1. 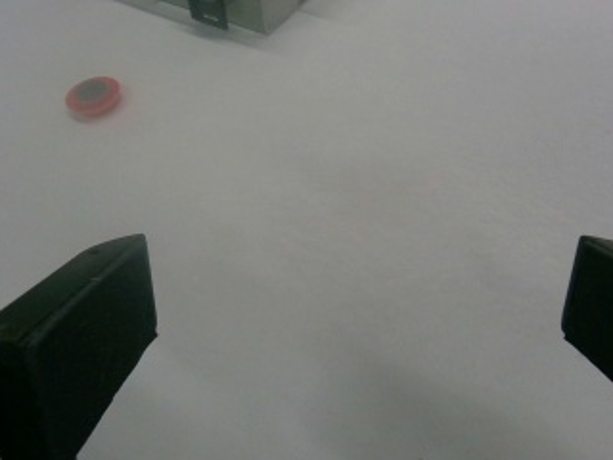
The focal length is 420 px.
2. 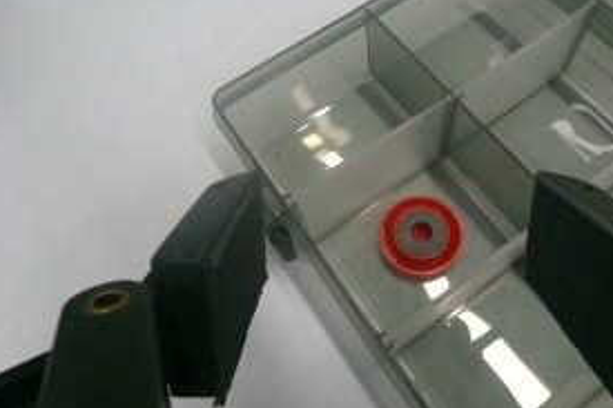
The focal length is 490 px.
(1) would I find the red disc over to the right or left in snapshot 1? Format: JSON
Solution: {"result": "left"}
